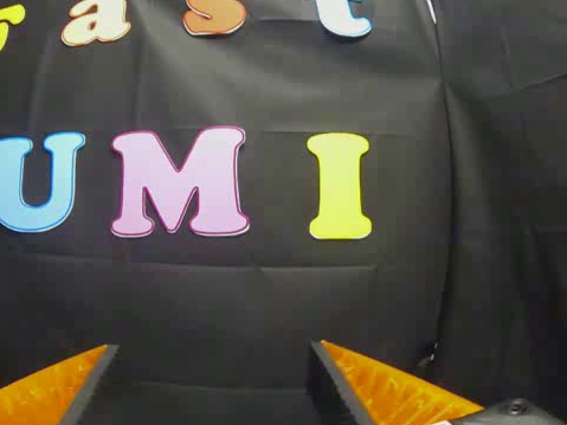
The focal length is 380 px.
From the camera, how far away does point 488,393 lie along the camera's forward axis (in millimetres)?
770

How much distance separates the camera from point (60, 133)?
926mm

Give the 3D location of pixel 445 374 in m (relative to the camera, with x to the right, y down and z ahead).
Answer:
(0.479, 0.526, 0.914)

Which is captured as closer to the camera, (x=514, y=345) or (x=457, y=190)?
(x=514, y=345)

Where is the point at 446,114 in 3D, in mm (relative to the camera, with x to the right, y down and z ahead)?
(477, -305, 983)

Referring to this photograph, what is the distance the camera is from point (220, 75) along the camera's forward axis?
96.6 centimetres

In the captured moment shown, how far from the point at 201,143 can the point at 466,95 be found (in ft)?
2.439

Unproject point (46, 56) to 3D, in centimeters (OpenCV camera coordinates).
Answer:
(-73.1, -56.5, 93.4)

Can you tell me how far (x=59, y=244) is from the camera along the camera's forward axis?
2.979 ft

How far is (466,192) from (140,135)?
2.896 feet

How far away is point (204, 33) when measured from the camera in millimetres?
975

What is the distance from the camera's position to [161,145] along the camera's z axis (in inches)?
37.05

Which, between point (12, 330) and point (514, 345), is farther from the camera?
point (12, 330)

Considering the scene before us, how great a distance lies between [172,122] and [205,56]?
0.246 m

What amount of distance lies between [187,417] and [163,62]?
1.177 m

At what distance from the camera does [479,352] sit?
0.827 meters

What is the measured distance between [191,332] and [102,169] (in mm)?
549

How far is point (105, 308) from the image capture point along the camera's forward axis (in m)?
0.914

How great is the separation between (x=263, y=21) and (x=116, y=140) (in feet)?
1.909

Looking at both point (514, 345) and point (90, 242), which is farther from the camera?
point (90, 242)

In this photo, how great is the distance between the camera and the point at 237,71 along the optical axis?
970mm
